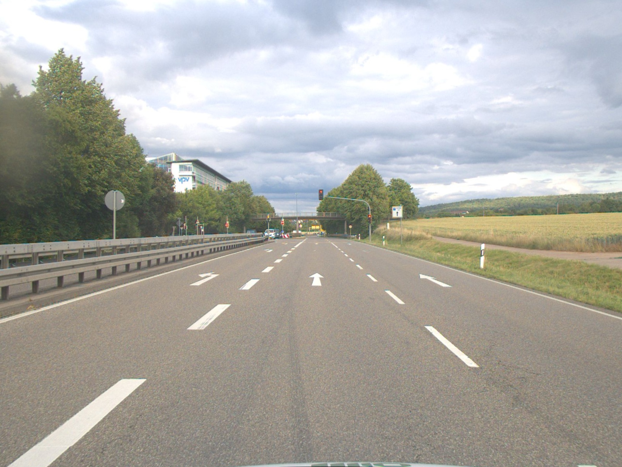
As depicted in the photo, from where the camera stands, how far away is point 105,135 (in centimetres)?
4624

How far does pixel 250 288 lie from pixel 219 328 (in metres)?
6.56

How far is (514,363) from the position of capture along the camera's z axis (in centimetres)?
719

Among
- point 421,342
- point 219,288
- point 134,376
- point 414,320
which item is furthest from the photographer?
point 219,288

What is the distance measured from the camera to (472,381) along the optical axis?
6335 millimetres

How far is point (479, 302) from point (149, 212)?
6001cm

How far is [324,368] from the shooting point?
22.6ft

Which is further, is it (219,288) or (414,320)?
(219,288)

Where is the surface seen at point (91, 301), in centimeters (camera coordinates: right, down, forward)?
(-462, 135, 1333)

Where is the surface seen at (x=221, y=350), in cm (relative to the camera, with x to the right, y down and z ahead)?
(-111, 139, 785)

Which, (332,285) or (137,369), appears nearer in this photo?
(137,369)

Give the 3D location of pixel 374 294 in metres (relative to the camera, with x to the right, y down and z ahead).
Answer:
(1.49, 1.37, 14.67)

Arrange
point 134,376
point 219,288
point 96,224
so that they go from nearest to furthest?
point 134,376
point 219,288
point 96,224

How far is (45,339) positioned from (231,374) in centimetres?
354

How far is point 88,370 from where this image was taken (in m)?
6.77

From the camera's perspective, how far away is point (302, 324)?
9948mm

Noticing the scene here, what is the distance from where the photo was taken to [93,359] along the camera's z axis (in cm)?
746

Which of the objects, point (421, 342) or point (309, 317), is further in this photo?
point (309, 317)

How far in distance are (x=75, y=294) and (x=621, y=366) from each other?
438 inches

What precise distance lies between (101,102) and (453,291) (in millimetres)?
39045

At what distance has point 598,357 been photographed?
7.60 metres

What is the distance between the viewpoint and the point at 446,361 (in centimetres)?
733

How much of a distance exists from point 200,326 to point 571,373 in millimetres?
5480
